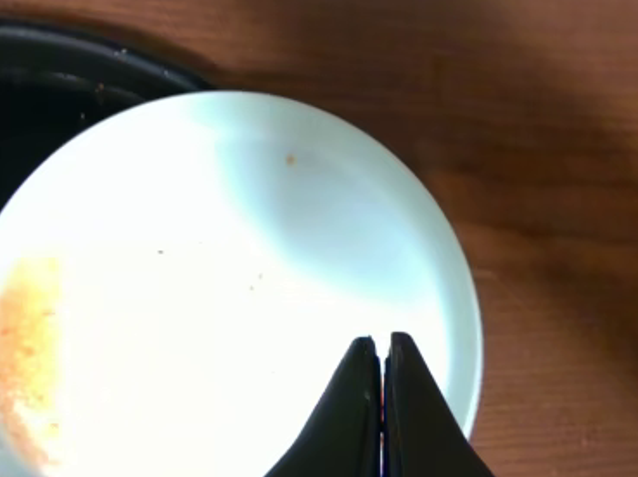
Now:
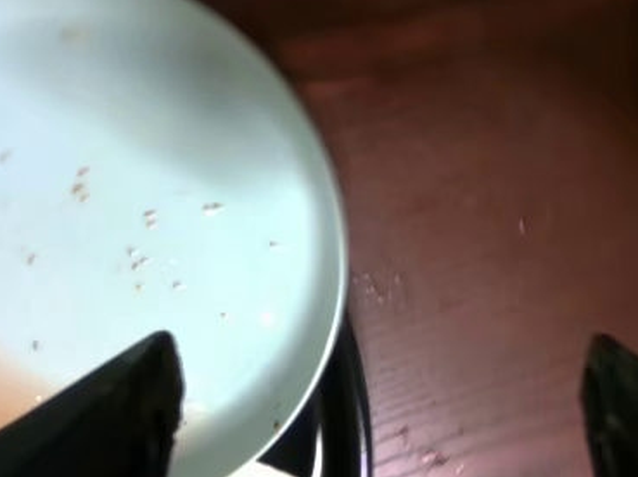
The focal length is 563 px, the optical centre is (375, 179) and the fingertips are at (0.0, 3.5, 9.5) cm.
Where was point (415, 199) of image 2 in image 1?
[508, 388]
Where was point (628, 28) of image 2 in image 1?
out of view
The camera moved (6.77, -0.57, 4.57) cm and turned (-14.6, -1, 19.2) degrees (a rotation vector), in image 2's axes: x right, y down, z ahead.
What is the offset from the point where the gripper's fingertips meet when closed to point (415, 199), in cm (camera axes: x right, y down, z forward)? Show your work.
Match in image 1: (508, 388)
Lens distortion: small
With the camera's turn undone = (508, 388) rotated by (14.6, 1, -19.2) degrees = (547, 186)
Disparity in x = 547 − 415 = 132 px
Pixels from centre = 547 − 375 = 172 px
Depth = (focal length × move right − pixels from centre × move ahead) ÷ disparity = (563 × 6.77 − 172 × 4.57) ÷ 132 = (3811.51 − 786.04) ÷ 132 = 3025.47 ÷ 132 = 22.9 cm
Right of the camera = (x − centre x) × depth ÷ focal length = (415 − 375) × 22.9 ÷ 563 = 1.6 cm
Down from the camera = (y − centre y) × depth ÷ focal length = (199 − 179) × 22.9 ÷ 563 = 0.8 cm
From the fingertips = (right, down, depth) − fingertips = (1.6, 0.8, 22.9) − (0.0, 3.5, 9.5) = (1.6, -2.7, 13.4) cm
Would the fingertips close on that exact spot? no
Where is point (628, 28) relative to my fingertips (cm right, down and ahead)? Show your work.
Match in image 1: out of view, so can't triangulate
Depth by eye ≈ 24.7 cm
Right of the camera = (x − centre x) × depth ÷ focal length = (628 − 375) × 24.7 ÷ 563 = 11.1 cm
Down from the camera = (y − centre y) × depth ÷ focal length = (28 − 179) × 24.7 ÷ 563 = -6.6 cm
From the fingertips = (right, down, depth) − fingertips = (11.1, -6.6, 24.7) − (0.0, 3.5, 9.5) = (11.1, -10.1, 15.2) cm
Would the fingertips close on that exact spot? no
